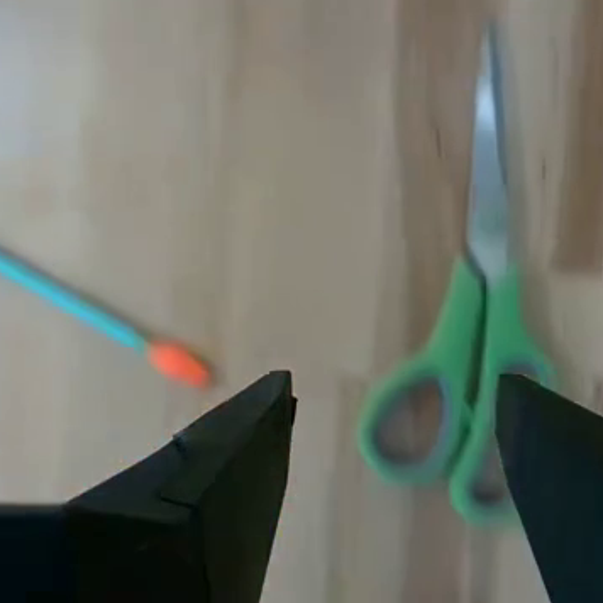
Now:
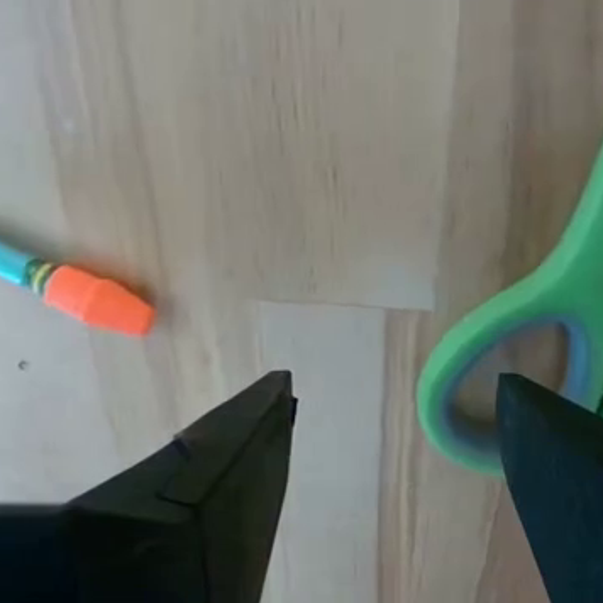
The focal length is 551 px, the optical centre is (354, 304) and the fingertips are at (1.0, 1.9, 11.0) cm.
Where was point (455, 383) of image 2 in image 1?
[380, 419]
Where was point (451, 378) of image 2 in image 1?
[377, 415]
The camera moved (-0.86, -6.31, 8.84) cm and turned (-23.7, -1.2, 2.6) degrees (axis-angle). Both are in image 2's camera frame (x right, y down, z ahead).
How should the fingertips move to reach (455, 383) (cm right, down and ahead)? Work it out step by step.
Same point in image 1: (380, 419)
Lens distortion: small
With the camera's turn undone = (380, 419) rotated by (23.7, 1.2, -2.6) degrees = (392, 186)
Parallax in y = 186 - 383 = -197 px
Pixels from centre = 186 - 304 = -118 px
Depth = (focal length * move down - pixels from centre * move ahead) / parallax = (551 * (-6.31) - (-118) * 8.84) / (-197) = (-3476.81 - (-1043.12)) / (-197) = -2433.69 / (-197) = 12.4 cm
Right of the camera = (x - centre x) * depth / focal length = (455 - 354) * 12.4 / 551 = 2.3 cm
Down from the camera = (y - centre y) * depth / focal length = (383 - 304) * 12.4 / 551 = 1.8 cm
From the fingertips = (right, down, depth) - fingertips = (2.3, 1.8, 12.4) - (1.0, 1.9, 11.0) = (1.3, -0.1, 1.4) cm
Would the fingertips close on that exact spot? maybe
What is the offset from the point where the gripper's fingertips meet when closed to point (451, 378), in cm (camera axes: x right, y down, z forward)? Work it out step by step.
Same point in image 1: (377, 415)
Lens distortion: small
With the camera's turn undone = (377, 415) rotated by (23.7, 1.2, -2.6) degrees = (389, 182)
Parallax in y = 182 - 378 = -196 px
Pixels from centre = 182 - 304 = -122 px
Depth = (focal length * move down - pixels from centre * move ahead) / parallax = (551 * (-6.31) - (-122) * 8.84) / (-196) = (-3476.81 - (-1078.48)) / (-196) = -2398.33 / (-196) = 12.2 cm
Right of the camera = (x - centre x) * depth / focal length = (451 - 354) * 12.2 / 551 = 2.1 cm
Down from the camera = (y - centre y) * depth / focal length = (378 - 304) * 12.2 / 551 = 1.6 cm
From the fingertips = (right, down, depth) - fingertips = (2.1, 1.6, 12.2) - (1.0, 1.9, 11.0) = (1.1, -0.3, 1.2) cm
Would the fingertips close on that exact spot? maybe
